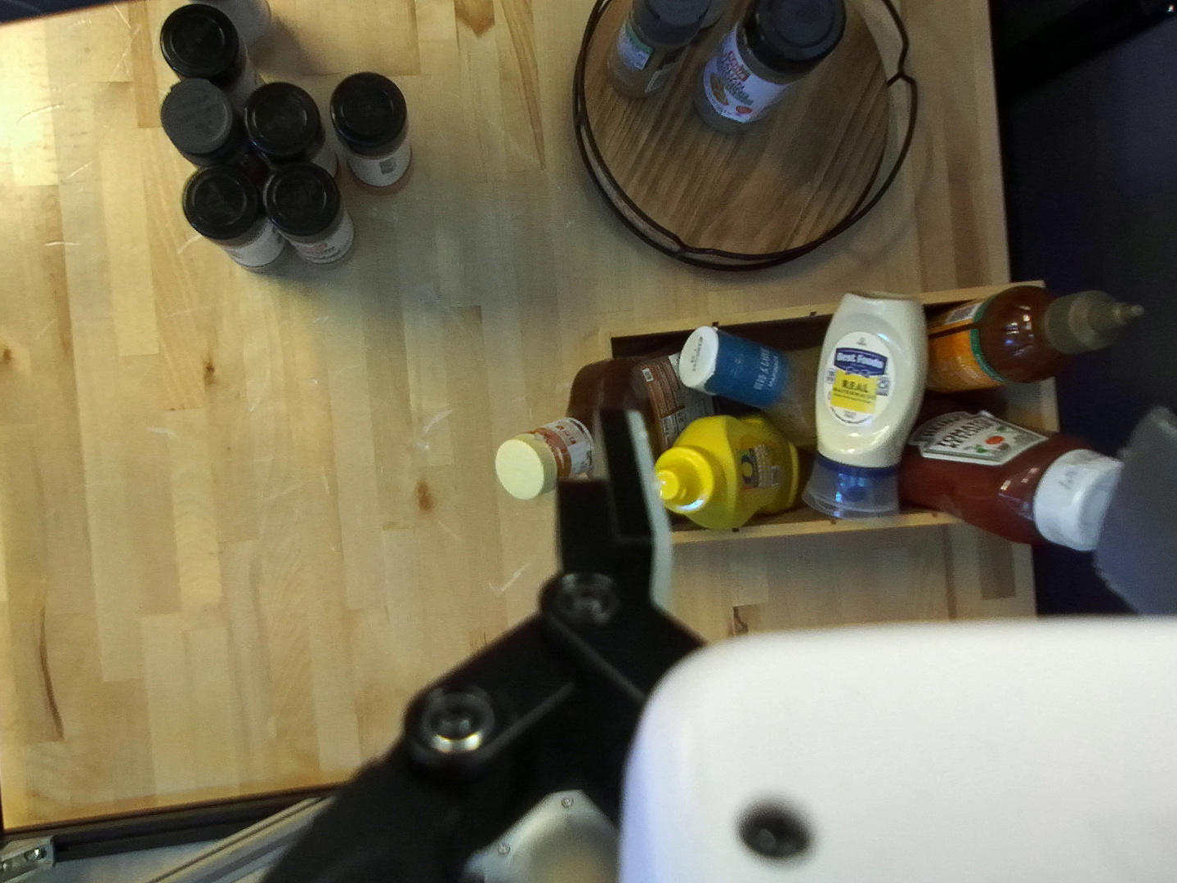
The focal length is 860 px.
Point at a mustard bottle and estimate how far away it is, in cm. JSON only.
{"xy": [727, 477], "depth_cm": 52.2}
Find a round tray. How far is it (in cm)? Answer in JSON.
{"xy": [743, 197], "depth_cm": 61.6}
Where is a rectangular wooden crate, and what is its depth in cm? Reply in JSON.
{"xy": [792, 326], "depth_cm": 57.2}
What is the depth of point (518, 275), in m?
0.626
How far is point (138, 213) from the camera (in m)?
0.598
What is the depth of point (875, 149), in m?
0.627
